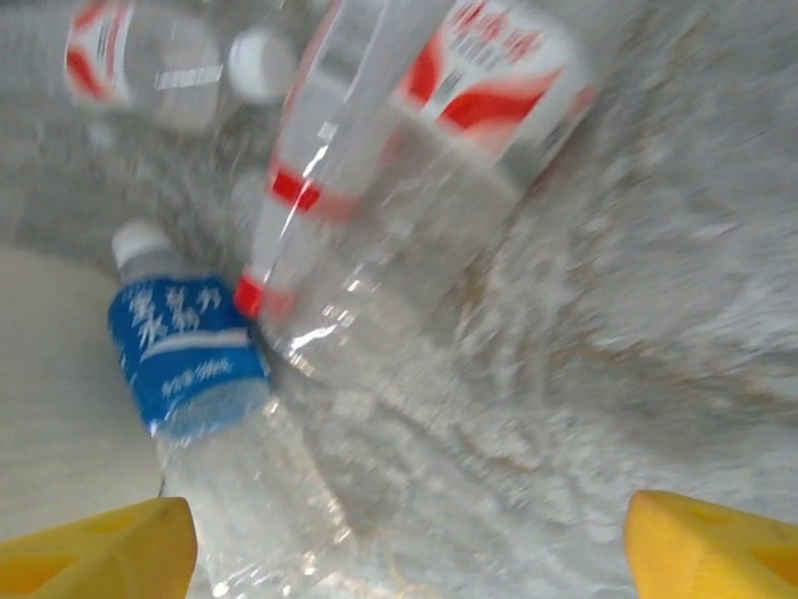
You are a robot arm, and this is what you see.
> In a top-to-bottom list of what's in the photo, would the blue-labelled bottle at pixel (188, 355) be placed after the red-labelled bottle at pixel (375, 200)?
yes
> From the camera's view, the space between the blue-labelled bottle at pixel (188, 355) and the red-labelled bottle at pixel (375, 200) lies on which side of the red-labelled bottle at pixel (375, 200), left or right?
left
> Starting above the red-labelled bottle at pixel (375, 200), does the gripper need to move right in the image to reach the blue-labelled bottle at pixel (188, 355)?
no
